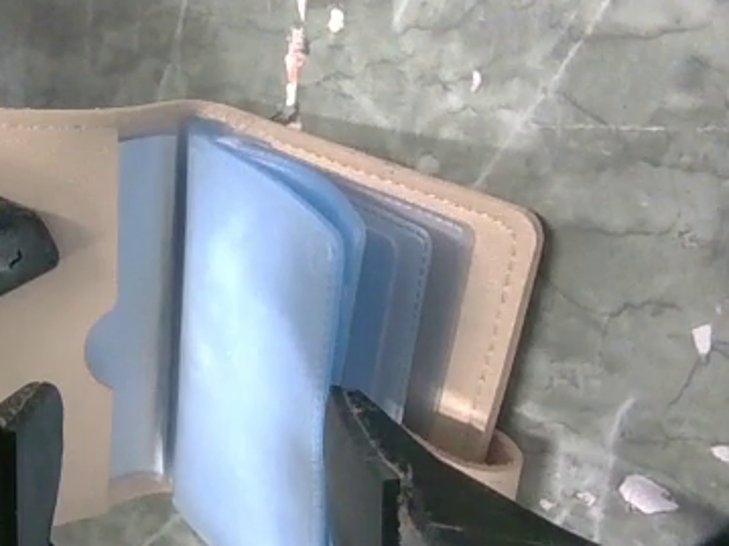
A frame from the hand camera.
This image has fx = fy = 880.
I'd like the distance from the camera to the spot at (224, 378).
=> It's 7.1 inches away.
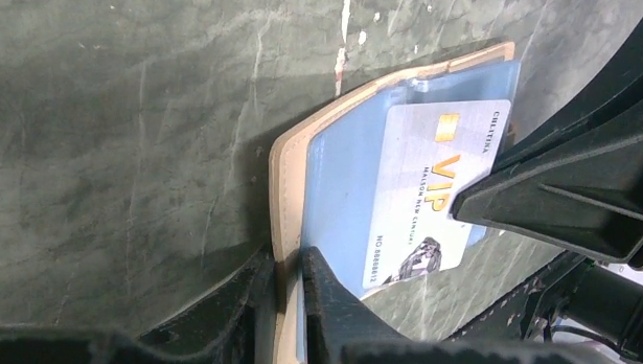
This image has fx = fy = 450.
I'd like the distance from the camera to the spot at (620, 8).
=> It's 12.0 inches away.
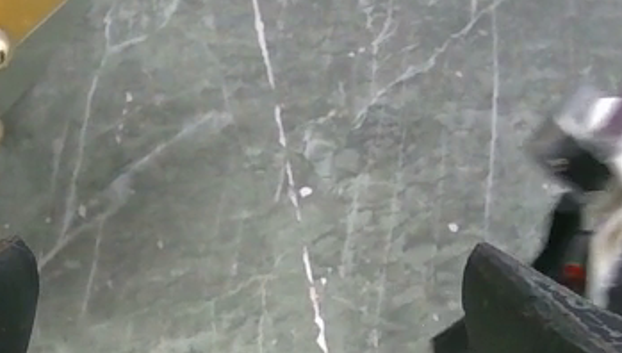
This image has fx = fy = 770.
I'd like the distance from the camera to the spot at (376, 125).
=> It's 21.8 inches away.
